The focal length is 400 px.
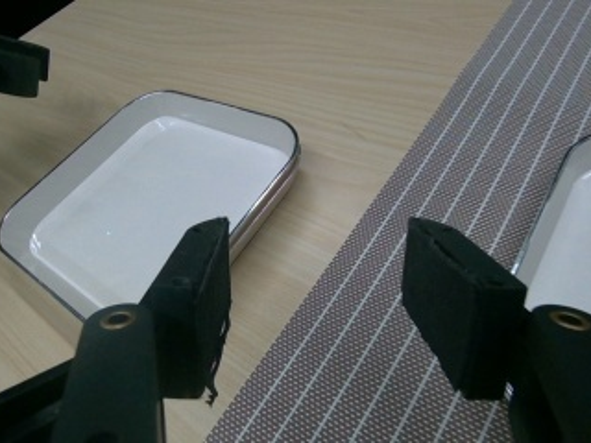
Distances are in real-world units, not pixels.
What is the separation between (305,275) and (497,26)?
0.237m

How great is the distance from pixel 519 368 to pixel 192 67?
344 millimetres

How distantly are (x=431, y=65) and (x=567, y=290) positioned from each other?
0.177 meters

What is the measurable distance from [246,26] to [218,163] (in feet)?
0.587

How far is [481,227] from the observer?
0.200 m

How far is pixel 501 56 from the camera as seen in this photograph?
0.893 feet

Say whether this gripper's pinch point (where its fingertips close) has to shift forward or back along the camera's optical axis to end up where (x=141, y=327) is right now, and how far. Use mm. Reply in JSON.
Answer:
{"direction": "back", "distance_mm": 49}

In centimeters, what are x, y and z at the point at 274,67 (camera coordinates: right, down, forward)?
(-1.7, -12.3, 32.0)

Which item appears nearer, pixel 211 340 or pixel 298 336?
pixel 211 340

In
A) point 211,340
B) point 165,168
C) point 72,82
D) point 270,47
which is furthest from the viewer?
point 72,82

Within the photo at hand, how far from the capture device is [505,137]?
0.230m

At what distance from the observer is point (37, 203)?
0.254m

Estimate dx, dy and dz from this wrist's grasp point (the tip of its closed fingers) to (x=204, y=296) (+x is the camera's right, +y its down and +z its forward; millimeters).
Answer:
(-22, 7, -39)

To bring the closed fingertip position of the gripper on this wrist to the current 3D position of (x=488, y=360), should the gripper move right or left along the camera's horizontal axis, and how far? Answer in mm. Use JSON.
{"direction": "right", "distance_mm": 30}

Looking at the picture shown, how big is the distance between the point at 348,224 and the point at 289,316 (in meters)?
0.059

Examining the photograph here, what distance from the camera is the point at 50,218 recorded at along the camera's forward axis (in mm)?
260

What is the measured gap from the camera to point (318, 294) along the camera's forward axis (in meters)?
0.195

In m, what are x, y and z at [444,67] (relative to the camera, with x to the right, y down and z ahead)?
(0.102, -0.106, 0.278)

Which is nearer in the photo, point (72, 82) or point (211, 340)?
point (211, 340)

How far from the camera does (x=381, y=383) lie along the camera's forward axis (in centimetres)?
16.6

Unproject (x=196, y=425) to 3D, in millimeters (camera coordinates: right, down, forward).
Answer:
(-43, 88, 171)

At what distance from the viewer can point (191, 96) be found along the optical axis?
0.277m

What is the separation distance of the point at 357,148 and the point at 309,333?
0.120 m

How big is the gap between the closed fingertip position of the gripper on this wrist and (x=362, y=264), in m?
0.093

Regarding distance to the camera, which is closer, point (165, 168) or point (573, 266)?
point (573, 266)

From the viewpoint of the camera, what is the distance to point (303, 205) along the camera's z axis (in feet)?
0.756

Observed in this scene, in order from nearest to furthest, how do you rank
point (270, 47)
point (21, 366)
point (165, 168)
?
1. point (21, 366)
2. point (165, 168)
3. point (270, 47)
